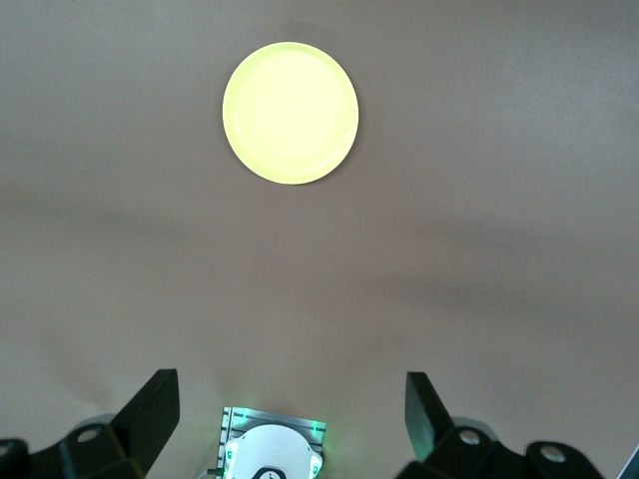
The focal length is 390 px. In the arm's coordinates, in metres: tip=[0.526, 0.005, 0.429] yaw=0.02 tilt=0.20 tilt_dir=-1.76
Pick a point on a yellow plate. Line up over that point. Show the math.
Yellow plate: at (290, 110)
Spot straight below the gripper: (323, 191)
Error right in the image: about -0.046 m
Error up in the image: about 0.116 m
Image right, in the arm's axes = (cos(yaw), sin(yaw)) = (cos(0.02), sin(0.02)) = (1.000, 0.020)
Image up, in the arm's axes = (-sin(yaw), cos(yaw)) = (-0.020, 1.000)
Move = error right * image right + error up * image up = -0.046 * (1.000, 0.020) + 0.116 * (-0.020, 1.000) = (-0.048, 0.115) m
Target = tip + move = (0.526, 0.005) + (-0.048, 0.115) = (0.478, 0.120) m
Distance to move = sqrt((-0.048)^2 + 0.115^2) = 0.125 m
Lined up already (within 0.02 m)? 0.125 >= 0.02, so no
